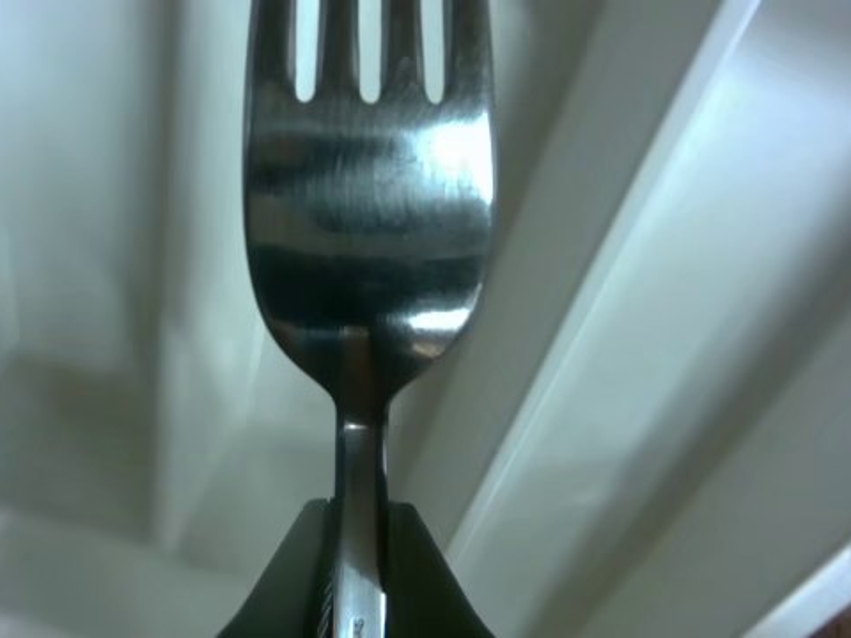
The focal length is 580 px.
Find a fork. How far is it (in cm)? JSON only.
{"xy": [369, 174], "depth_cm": 7.6}
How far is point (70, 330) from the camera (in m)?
0.226
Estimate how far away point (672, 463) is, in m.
0.216
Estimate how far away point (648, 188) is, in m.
0.165
